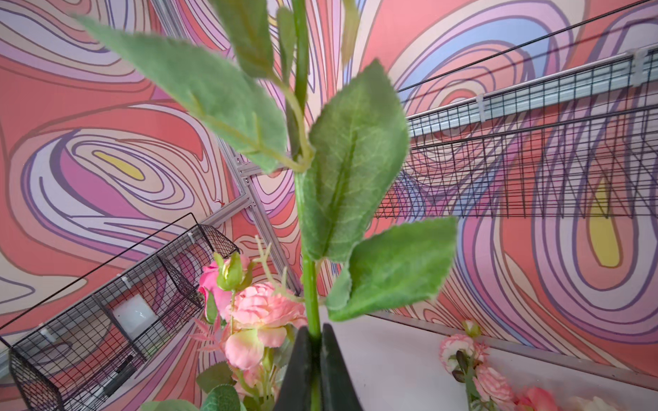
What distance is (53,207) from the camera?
0.416 m

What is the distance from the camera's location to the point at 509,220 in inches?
17.24

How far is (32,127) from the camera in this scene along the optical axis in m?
0.399

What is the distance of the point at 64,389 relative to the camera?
0.408m

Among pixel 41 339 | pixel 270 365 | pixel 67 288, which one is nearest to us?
pixel 270 365

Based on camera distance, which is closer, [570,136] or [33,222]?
[570,136]

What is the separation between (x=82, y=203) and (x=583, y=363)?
99.1cm

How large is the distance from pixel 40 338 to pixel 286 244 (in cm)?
56.7

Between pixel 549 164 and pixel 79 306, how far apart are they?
0.838 meters

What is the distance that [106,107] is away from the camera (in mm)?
485

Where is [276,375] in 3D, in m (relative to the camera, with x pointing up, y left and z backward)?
(-0.128, 0.042, -0.189)

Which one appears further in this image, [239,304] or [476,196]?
[476,196]

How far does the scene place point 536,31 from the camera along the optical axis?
323 millimetres

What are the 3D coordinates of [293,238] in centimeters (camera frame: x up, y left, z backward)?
(-10.2, 12.1, -78.1)

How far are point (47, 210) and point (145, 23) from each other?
0.464 metres

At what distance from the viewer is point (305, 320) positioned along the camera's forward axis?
0.197 m

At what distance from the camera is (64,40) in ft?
1.434

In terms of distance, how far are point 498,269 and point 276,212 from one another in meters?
0.578

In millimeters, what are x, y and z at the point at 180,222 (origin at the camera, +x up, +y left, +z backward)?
(-43, 390, -596)

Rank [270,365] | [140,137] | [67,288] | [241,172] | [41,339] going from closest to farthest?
[270,365] → [41,339] → [67,288] → [140,137] → [241,172]

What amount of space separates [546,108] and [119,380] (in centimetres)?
77.4

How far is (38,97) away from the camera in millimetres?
406

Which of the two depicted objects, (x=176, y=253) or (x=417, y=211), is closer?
(x=417, y=211)
